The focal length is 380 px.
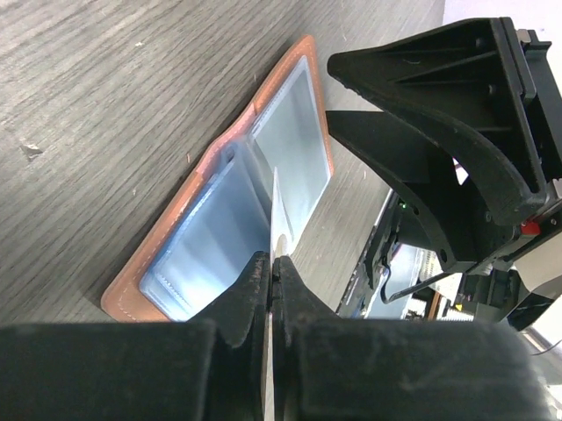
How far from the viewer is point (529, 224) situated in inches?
6.54

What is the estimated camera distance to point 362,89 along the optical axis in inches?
7.46

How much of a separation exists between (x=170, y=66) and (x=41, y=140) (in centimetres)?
5.0

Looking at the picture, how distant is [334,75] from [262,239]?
9.3 cm

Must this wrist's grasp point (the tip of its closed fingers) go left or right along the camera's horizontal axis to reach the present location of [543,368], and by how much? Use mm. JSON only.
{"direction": "right", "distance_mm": 99}

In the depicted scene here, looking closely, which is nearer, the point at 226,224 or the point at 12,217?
the point at 12,217

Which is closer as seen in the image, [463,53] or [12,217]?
[12,217]

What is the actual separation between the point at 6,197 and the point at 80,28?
0.154 feet

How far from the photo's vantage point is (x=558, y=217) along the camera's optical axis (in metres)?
0.158

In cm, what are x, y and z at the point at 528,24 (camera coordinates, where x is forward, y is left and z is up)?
(54.5, -35.4, 26.6)

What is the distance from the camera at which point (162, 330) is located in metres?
0.033

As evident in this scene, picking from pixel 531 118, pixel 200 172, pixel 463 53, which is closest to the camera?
pixel 200 172

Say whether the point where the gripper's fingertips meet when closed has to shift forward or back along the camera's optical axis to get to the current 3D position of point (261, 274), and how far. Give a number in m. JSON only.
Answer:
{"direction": "back", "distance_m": 0.037}

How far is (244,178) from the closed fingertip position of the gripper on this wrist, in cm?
4.0

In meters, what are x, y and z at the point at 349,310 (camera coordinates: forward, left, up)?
(0.418, -0.075, -0.110)

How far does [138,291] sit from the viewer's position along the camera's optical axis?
0.135 meters

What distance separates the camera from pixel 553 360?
13.3 cm

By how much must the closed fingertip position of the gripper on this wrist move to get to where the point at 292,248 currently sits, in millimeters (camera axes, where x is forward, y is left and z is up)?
(83, -12, -5)

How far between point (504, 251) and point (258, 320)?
0.499ft

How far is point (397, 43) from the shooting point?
0.637 ft

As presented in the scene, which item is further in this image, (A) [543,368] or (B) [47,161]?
(A) [543,368]

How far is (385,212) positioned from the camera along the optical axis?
0.474m

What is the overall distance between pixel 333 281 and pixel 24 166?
290 mm

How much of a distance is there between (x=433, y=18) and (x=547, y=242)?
42.9cm

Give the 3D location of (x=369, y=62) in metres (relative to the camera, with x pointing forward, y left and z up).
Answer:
(0.196, -0.045, 0.076)

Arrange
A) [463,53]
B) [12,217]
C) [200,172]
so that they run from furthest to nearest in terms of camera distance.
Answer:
[463,53]
[200,172]
[12,217]

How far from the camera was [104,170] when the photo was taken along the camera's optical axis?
113 mm
